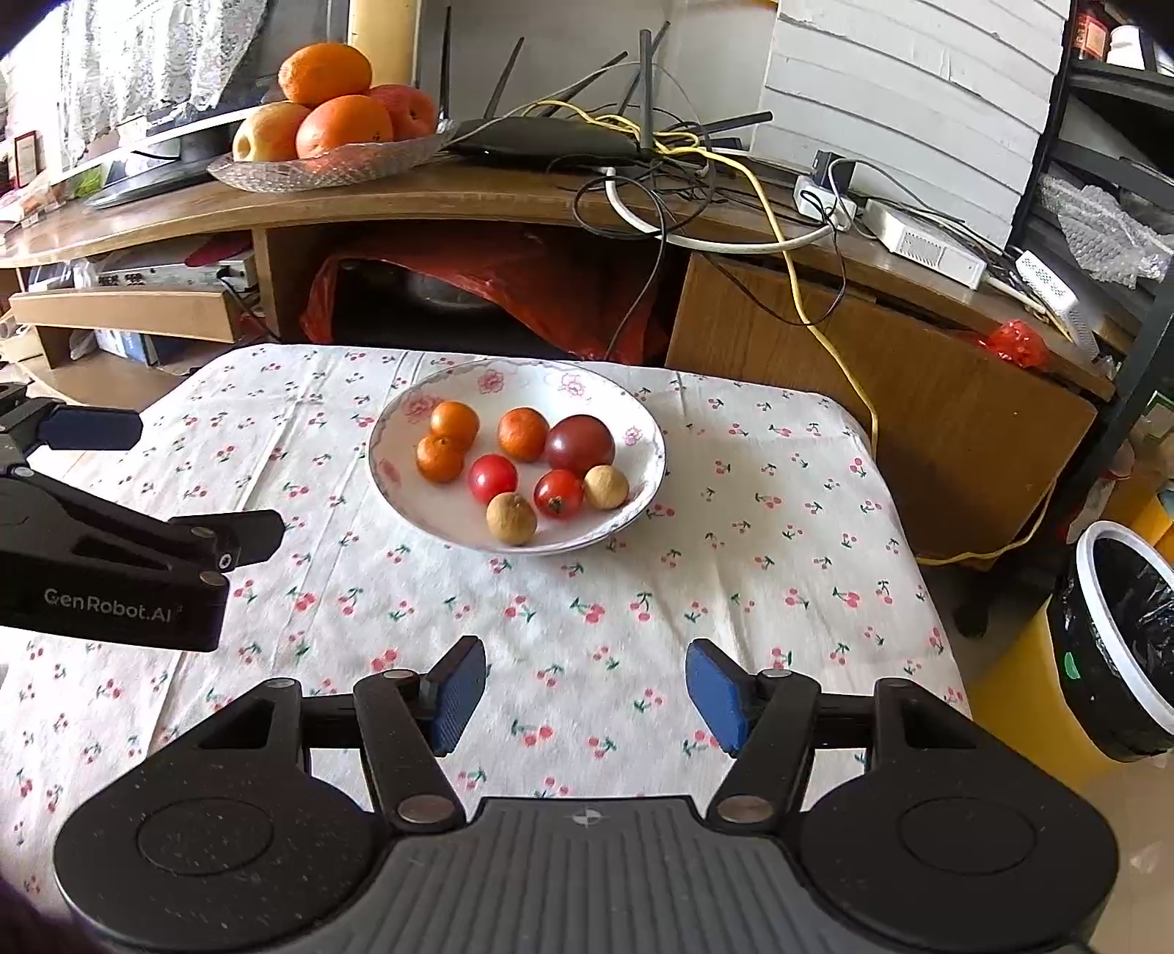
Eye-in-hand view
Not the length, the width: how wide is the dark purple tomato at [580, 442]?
Around 41 millimetres.
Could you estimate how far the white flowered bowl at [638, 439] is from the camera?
Around 351 millimetres.
